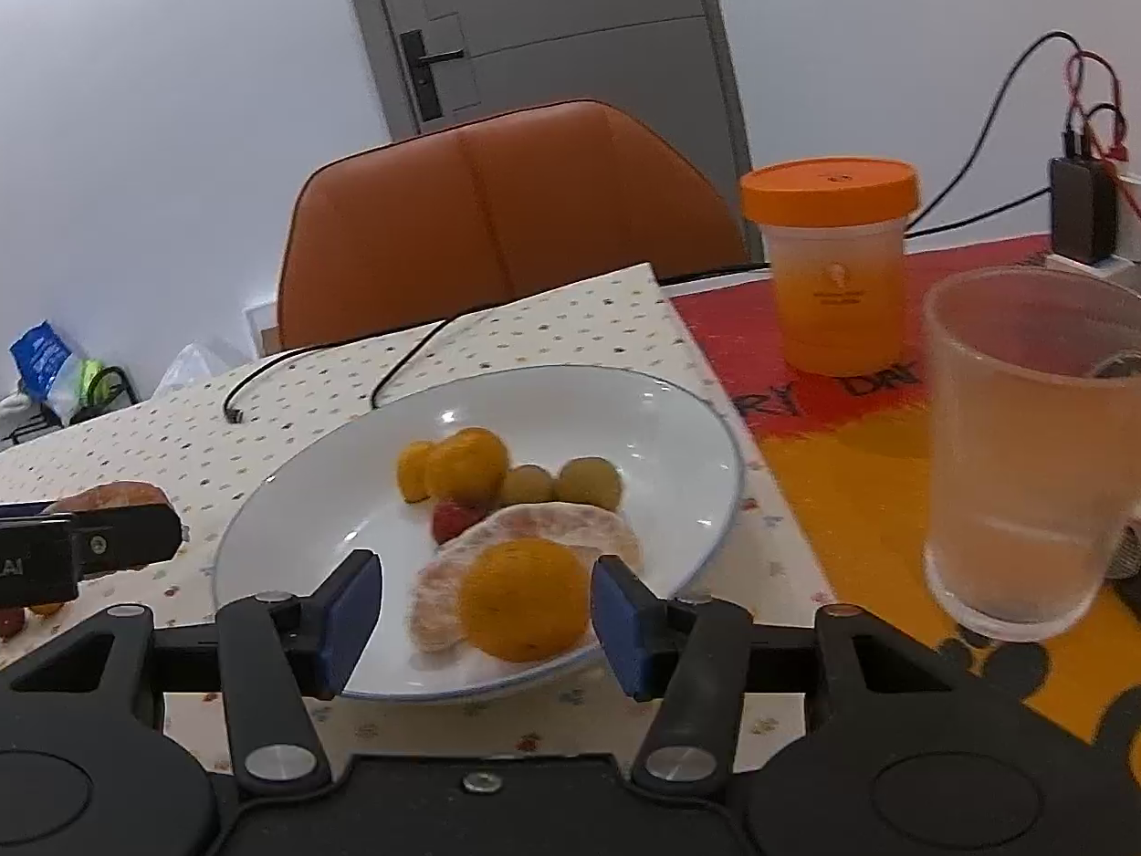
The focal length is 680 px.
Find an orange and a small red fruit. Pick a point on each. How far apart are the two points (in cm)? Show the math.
Orange: pixel (470, 462), depth ≈ 28.0 cm
Small red fruit: pixel (450, 516), depth ≈ 26.6 cm
Gap in the image plane ≈ 2.1 cm
Depth gap = 28.0 - 26.6 = 1.4 cm
Distance = √(gap in the image plane² + depth gap²) = √(2.1² + 1.4²) = 2.5 cm
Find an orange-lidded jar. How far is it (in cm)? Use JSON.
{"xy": [830, 219], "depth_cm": 29.1}
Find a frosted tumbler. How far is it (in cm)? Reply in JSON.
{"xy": [1048, 503], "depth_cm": 13.3}
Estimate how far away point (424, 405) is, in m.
0.343
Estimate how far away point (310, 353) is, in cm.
58.3
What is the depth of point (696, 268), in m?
0.665
